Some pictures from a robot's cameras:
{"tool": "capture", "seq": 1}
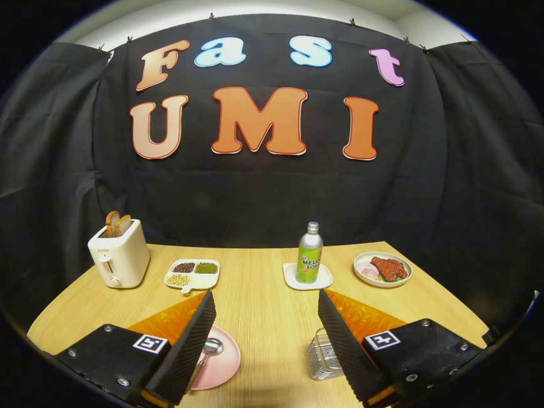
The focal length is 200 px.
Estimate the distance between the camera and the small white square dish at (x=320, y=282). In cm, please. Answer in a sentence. The camera sees the small white square dish at (x=320, y=282) at a depth of 51.8cm.
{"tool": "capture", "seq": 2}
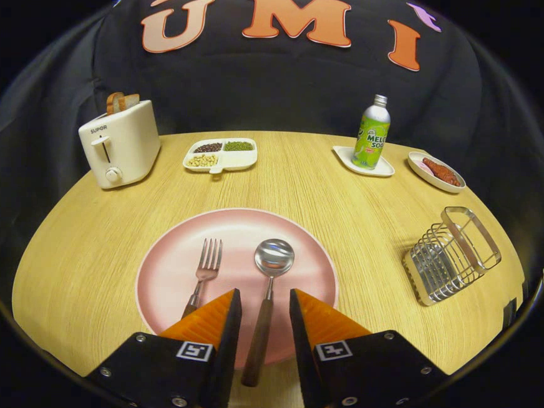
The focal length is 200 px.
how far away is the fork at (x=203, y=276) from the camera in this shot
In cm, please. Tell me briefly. The fork at (x=203, y=276) appears at a camera distance of 20.0cm.
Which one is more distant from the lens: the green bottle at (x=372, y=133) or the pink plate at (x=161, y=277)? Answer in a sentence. As for the green bottle at (x=372, y=133) and the pink plate at (x=161, y=277), the farther away is the green bottle.
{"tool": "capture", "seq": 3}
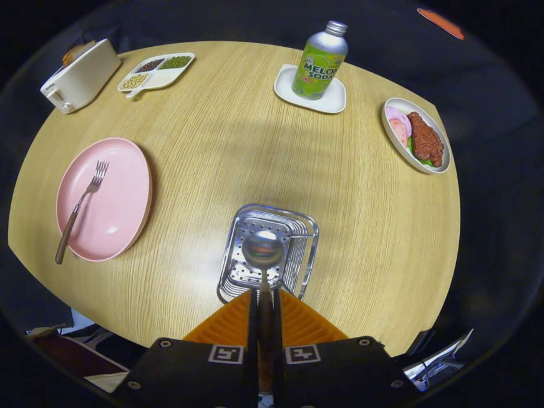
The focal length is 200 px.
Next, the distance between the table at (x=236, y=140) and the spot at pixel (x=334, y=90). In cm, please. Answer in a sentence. Measured in 3D, the distance from the table at (x=236, y=140) to the spot at pixel (x=334, y=90) is 23.7cm.
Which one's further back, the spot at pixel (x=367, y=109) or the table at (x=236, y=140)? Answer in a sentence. In terms of distance to the camera, between the spot at pixel (x=367, y=109) and the table at (x=236, y=140) the larger belongs to the spot at pixel (x=367, y=109).
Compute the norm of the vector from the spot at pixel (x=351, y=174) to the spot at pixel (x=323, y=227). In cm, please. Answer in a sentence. Going straight from the spot at pixel (x=351, y=174) to the spot at pixel (x=323, y=227) covers 10.7cm.
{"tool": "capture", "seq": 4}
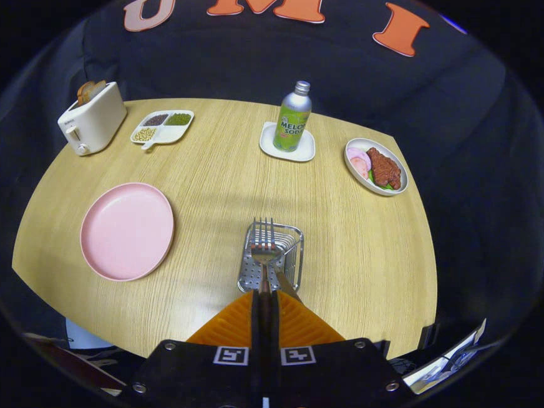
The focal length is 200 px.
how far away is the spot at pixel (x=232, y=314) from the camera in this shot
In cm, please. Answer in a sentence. Relative to the camera, the spot at pixel (x=232, y=314) sits at a depth of 10.3cm.
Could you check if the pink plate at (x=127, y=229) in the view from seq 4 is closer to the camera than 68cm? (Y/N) Y
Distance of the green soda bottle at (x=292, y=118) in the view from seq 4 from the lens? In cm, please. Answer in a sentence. The green soda bottle at (x=292, y=118) in the view from seq 4 has a depth from the camera of 37.2cm.
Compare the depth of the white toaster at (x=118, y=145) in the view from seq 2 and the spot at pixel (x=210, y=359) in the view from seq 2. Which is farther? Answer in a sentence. Measured from the camera, the farther of the white toaster at (x=118, y=145) in the view from seq 2 and the spot at pixel (x=210, y=359) in the view from seq 2 is the white toaster at (x=118, y=145) in the view from seq 2.
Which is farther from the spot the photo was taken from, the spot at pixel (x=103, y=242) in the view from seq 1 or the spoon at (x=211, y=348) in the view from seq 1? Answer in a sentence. Of the spot at pixel (x=103, y=242) in the view from seq 1 and the spoon at (x=211, y=348) in the view from seq 1, the more distant from the viewpoint is the spot at pixel (x=103, y=242) in the view from seq 1.
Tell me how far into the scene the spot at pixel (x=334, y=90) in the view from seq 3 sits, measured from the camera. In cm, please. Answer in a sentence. The range from the camera to the spot at pixel (x=334, y=90) in the view from seq 3 is 33.3cm.
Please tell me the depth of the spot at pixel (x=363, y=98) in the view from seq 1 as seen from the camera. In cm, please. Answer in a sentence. The spot at pixel (x=363, y=98) in the view from seq 1 sits 66.5cm from the camera.
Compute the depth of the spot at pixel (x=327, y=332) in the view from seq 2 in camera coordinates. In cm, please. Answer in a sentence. The depth of the spot at pixel (x=327, y=332) in the view from seq 2 is 8.1cm.
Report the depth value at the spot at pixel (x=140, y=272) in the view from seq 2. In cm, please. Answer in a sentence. The distance between the lens and the spot at pixel (x=140, y=272) in the view from seq 2 is 16.7cm.
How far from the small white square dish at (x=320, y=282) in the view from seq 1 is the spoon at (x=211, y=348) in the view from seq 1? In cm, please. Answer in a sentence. The actual distance between the spoon at (x=211, y=348) in the view from seq 1 and the small white square dish at (x=320, y=282) in the view from seq 1 is close to 35.3cm.
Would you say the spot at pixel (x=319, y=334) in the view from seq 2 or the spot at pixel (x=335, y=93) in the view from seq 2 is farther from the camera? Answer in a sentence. When the spot at pixel (x=319, y=334) in the view from seq 2 and the spot at pixel (x=335, y=93) in the view from seq 2 are compared by camera distance, the farther is the spot at pixel (x=335, y=93) in the view from seq 2.
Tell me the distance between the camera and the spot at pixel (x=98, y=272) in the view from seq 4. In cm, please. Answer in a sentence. The image puts the spot at pixel (x=98, y=272) in the view from seq 4 at a depth of 22.5cm.
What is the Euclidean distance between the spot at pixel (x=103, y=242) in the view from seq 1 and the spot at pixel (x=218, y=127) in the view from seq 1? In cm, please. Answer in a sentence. Going straight from the spot at pixel (x=103, y=242) in the view from seq 1 to the spot at pixel (x=218, y=127) in the view from seq 1 covers 59.3cm.
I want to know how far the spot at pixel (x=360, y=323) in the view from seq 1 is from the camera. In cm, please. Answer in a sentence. The camera sees the spot at pixel (x=360, y=323) in the view from seq 1 at a depth of 8.3cm.
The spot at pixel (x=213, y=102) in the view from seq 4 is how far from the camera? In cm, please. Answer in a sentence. Measured from the camera, the spot at pixel (x=213, y=102) in the view from seq 4 is 55.7cm away.
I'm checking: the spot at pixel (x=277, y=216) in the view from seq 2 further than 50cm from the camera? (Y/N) N
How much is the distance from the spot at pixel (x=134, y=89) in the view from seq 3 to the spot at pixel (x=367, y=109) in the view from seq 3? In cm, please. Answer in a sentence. distance from the spot at pixel (x=134, y=89) in the view from seq 3 to the spot at pixel (x=367, y=109) in the view from seq 3 is roughly 46.7cm
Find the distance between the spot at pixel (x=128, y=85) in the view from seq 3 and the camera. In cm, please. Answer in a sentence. In camera coordinates, the spot at pixel (x=128, y=85) in the view from seq 3 has a depth of 27.3cm.
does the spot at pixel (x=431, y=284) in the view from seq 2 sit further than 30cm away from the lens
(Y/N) N
